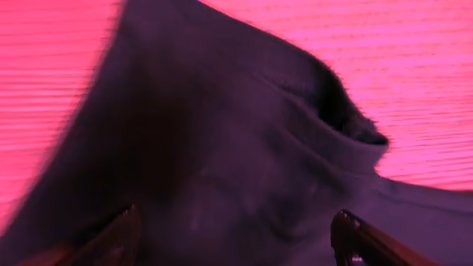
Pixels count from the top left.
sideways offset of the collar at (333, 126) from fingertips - right by 2 inches
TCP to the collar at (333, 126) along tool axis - 2 inches
